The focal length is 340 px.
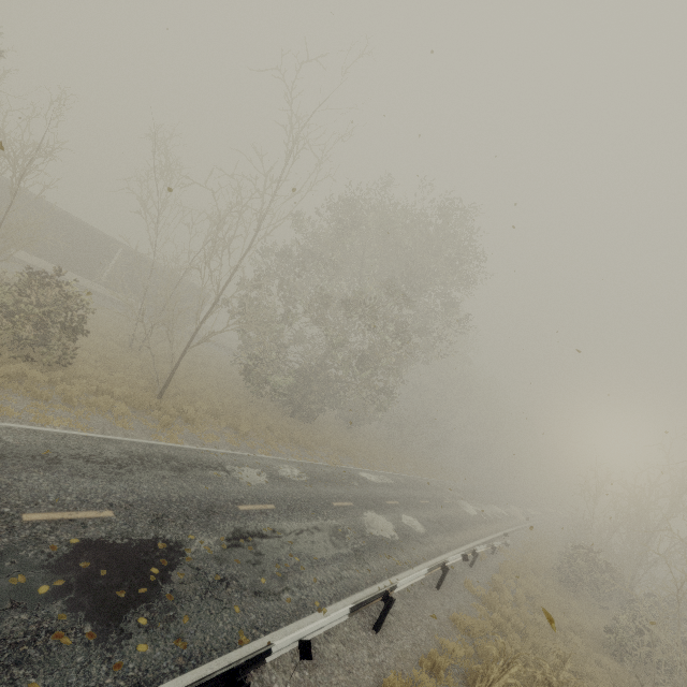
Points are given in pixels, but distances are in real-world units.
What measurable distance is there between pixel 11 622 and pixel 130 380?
12.7m

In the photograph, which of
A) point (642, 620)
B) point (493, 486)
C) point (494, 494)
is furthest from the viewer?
point (493, 486)

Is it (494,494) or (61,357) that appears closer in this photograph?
(61,357)

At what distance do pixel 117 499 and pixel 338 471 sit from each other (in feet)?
41.9

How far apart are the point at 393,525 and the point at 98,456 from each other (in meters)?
12.0

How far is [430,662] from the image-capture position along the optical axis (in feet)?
27.4

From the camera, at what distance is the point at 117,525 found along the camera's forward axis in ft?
23.2

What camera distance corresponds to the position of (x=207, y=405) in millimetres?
17594

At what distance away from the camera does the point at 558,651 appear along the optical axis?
9.54 meters

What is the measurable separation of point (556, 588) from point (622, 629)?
3958mm

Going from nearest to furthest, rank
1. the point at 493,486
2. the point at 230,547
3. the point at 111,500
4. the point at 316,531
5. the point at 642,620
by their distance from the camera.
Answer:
the point at 111,500, the point at 230,547, the point at 316,531, the point at 642,620, the point at 493,486

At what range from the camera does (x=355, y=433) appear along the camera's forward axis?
33.6 m

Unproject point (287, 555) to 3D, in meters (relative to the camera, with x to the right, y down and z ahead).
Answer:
(-1.51, 5.68, 9.20)

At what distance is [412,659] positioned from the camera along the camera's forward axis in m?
8.34

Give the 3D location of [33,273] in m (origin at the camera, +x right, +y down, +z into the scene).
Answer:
(-11.28, -2.56, 12.52)

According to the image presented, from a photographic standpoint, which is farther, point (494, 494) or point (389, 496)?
point (494, 494)

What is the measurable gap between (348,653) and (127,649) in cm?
465

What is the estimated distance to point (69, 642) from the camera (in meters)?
4.73

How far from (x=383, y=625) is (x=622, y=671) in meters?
12.2

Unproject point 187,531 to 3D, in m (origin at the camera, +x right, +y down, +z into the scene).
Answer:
(-3.63, 4.38, 7.98)

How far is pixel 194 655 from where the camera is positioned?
217 inches

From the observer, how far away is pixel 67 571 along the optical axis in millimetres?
5609

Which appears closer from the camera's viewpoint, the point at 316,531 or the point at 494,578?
the point at 316,531
